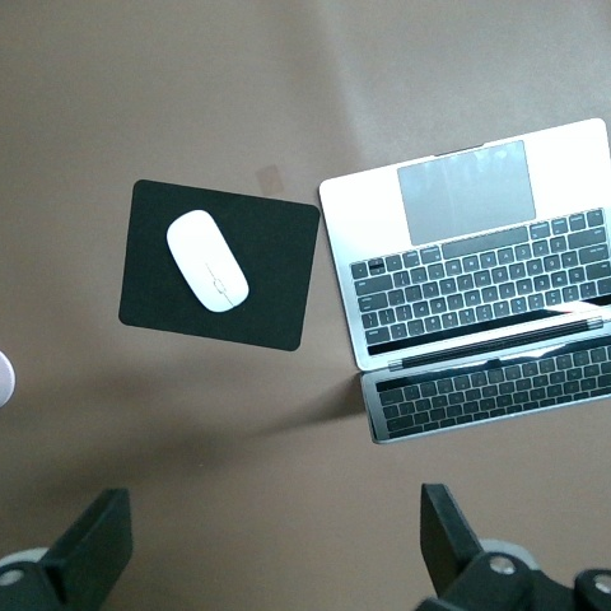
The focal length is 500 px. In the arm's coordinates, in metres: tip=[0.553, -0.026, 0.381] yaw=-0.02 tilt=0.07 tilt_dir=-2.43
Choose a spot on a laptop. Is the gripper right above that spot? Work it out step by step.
Laptop: at (479, 257)
Spot straight below the gripper: (318, 320)
Offset right in the picture ≈ 0.173 m
Offset up in the picture ≈ 0.065 m
Picture right, in the arm's axes = (cos(yaw), sin(yaw)) = (cos(-0.02), sin(-0.02)) = (1.000, -0.020)
Picture up, in the arm's axes = (-sin(yaw), cos(yaw)) = (0.020, 1.000)
Move = offset right * picture right + offset up * picture up = 0.173 * (1.000, -0.020) + 0.065 * (0.020, 1.000) = (0.174, 0.062) m
New position = tip + move = (0.553, -0.026) + (0.174, 0.062) = (0.727, 0.036) m
Length of the move = sqrt(0.174^2 + 0.062^2) = 0.185 m
Lined up (within 0.02 m)? 0.185 >= 0.02, so no
